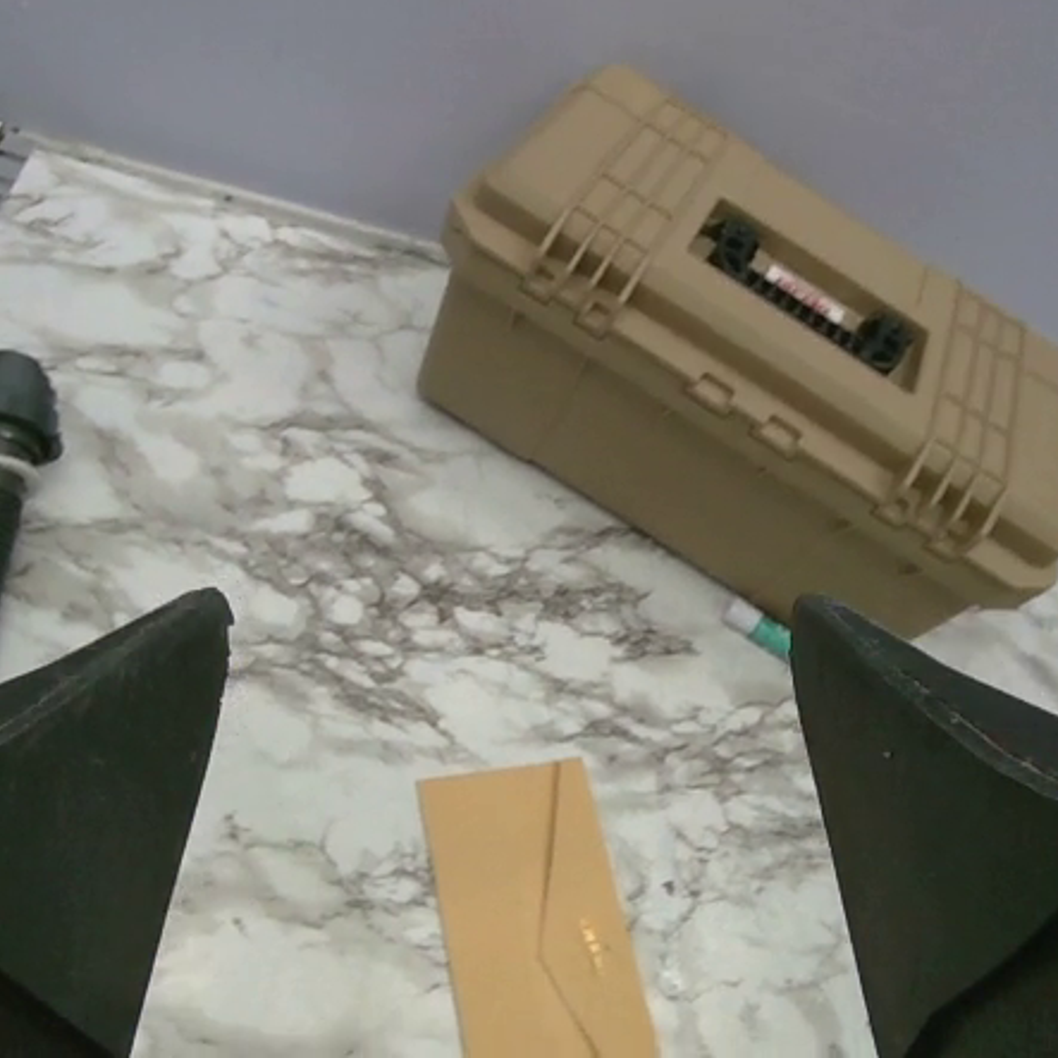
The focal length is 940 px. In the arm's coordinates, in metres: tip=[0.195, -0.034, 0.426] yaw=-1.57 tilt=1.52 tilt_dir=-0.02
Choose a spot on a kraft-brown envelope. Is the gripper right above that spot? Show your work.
Kraft-brown envelope: at (536, 937)
Where the gripper would land: (234, 1007)
Gap right in the picture ≈ 0.159 m
Gap up in the picture ≈ 0.043 m
Picture right, in the arm's axes = (cos(yaw), sin(yaw)) = (cos(-1.57), sin(-1.57)) = (0.001, -1.000)
Picture up, in the arm's axes = (-sin(yaw), cos(yaw)) = (1.000, 0.001)
Move = gap right × picture right + gap up × picture up = 0.159 × (0.001, -1.000) + 0.043 × (1.000, 0.001) = (0.043, -0.159) m
Goal = tip + move = (0.195, -0.034) + (0.043, -0.159) = (0.238, -0.193) m
Length of the move = √(0.043² + (-0.159)²) = 0.165 m
Lined up (within 0.02 m)? 0.165 ≥ 0.02, so no
